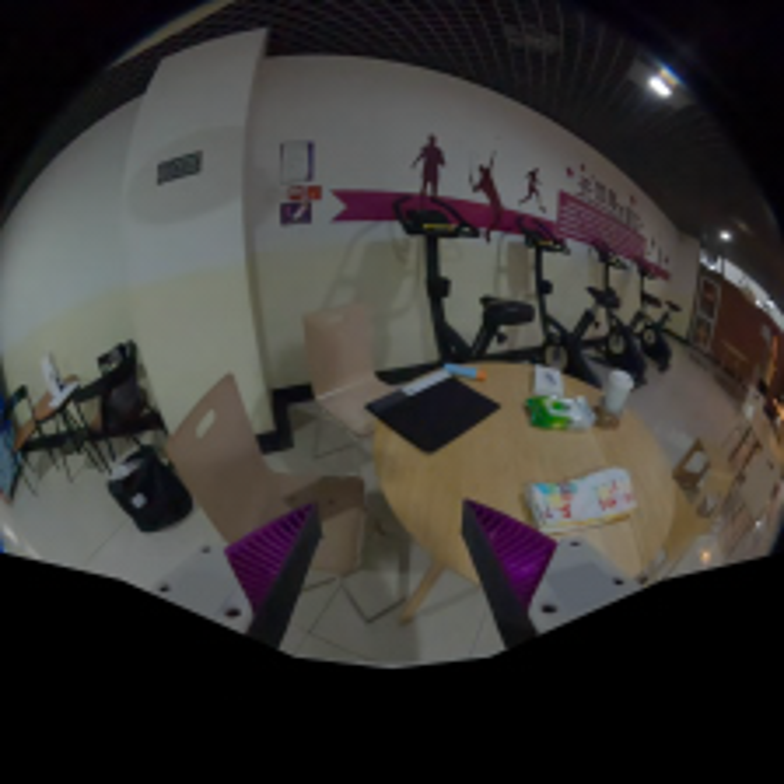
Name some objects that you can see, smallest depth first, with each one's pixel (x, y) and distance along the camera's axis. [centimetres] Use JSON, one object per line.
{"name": "white cup", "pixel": [617, 386], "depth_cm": 75.0}
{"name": "wooden chair", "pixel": [215, 453], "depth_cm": 75.5}
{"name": "green wipes pack", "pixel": [547, 414], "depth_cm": 78.3}
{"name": "black mat", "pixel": [439, 414], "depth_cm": 82.1}
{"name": "black bag", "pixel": [152, 495], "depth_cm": 106.9}
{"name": "wooden chair", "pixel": [337, 341], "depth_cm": 151.9}
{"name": "exercise bike", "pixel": [435, 222], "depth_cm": 163.3}
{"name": "exercise bike", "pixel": [561, 348], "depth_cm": 221.8}
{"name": "exercise bike", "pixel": [617, 348], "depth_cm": 282.2}

